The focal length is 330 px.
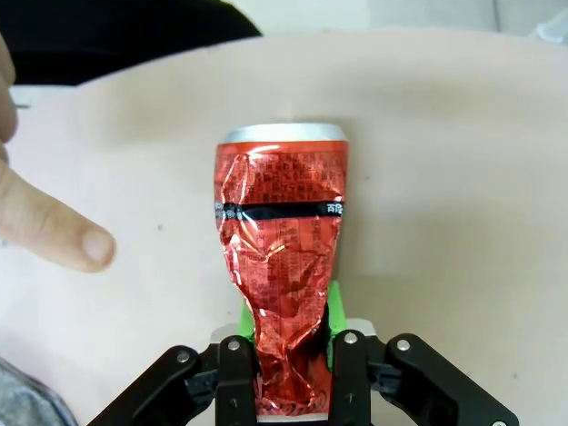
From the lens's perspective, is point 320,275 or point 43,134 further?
point 43,134

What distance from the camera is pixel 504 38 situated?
12.0 centimetres

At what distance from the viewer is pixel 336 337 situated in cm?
10.5

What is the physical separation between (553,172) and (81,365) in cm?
36.2

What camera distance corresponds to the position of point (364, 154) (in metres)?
0.147

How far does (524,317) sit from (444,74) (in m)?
0.130

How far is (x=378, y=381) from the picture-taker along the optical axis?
0.097 m

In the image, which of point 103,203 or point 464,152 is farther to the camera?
point 103,203

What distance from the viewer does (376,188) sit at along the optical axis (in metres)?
0.148

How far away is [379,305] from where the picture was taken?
15.8 cm

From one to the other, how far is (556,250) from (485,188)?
0.180 ft

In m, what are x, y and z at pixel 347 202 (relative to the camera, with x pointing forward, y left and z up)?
(0.154, -0.030, 0.005)

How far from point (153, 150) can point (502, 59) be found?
0.188 metres

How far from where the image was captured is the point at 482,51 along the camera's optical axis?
12.4 centimetres

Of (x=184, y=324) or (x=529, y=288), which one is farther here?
(x=184, y=324)

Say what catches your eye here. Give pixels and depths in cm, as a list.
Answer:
- red can [282,229]: 10.9 cm

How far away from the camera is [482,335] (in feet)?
0.475

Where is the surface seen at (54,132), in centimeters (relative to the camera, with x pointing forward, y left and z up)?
(19.4, 16.5, 5.9)
